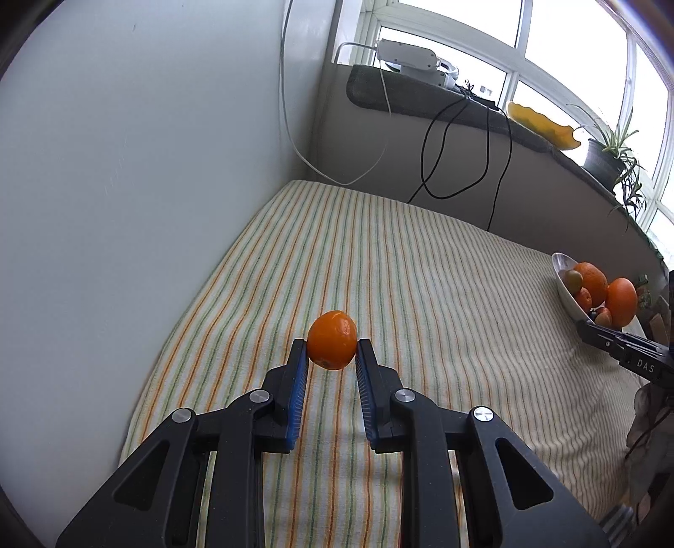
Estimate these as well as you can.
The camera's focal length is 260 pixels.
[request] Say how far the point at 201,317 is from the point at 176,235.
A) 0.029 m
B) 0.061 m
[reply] B
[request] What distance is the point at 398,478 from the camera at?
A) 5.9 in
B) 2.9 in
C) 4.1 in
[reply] C
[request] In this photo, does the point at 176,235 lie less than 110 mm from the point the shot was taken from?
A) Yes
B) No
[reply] B
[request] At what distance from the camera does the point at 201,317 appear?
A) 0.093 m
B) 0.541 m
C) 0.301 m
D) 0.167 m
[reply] D
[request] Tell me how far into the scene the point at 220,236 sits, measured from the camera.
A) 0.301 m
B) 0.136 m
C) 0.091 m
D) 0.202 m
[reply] D
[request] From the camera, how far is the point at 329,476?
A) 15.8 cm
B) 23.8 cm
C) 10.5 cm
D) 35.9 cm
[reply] C
